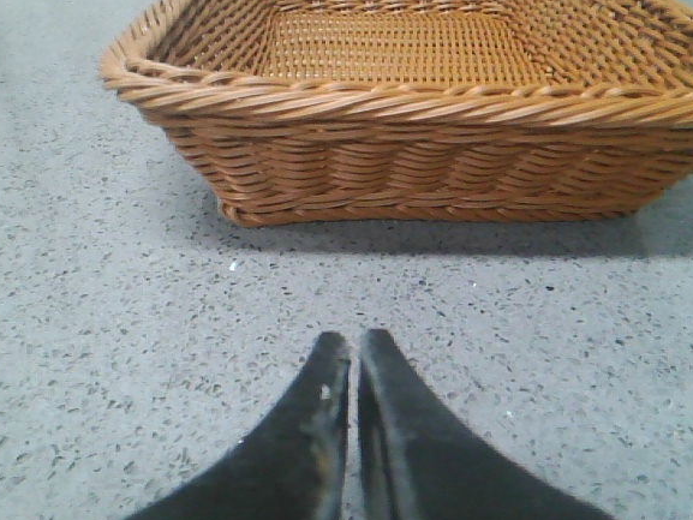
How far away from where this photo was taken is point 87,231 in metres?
0.232

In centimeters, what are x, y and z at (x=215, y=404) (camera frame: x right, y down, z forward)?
(-3.6, 4.0, 16.8)

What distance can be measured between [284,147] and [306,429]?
128 millimetres

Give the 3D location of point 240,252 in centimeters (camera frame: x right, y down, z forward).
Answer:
(-4.0, -0.3, 22.4)

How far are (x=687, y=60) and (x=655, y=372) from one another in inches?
5.81

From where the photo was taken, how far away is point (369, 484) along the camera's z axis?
0.098 metres

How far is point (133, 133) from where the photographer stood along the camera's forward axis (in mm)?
301

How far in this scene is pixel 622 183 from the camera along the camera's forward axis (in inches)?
8.51

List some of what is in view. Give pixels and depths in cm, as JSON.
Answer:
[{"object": "brown basket", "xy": [424, 149], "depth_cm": 19.3}]

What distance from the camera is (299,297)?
204mm

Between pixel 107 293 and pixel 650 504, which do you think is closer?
pixel 650 504

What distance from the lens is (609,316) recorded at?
0.201 meters

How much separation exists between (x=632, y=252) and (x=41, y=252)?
223mm

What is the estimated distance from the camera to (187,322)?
0.193 metres

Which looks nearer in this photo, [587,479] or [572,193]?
[587,479]

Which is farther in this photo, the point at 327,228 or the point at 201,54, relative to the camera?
the point at 201,54

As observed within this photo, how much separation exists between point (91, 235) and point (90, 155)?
0.070 metres

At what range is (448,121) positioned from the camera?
17.6 cm
